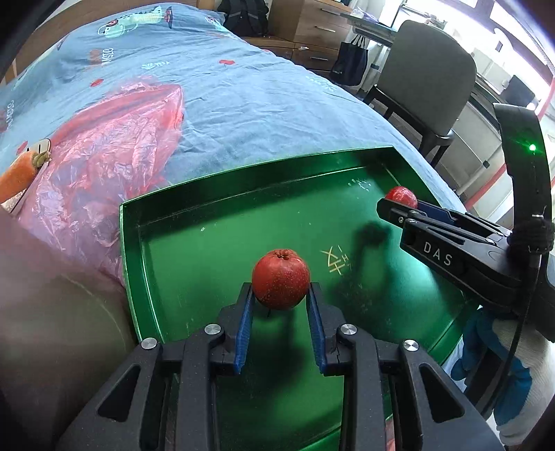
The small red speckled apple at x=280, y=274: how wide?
31 millimetres
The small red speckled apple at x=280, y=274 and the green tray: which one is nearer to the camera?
The small red speckled apple, it seems.
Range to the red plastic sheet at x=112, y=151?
Looks like 162 millimetres.
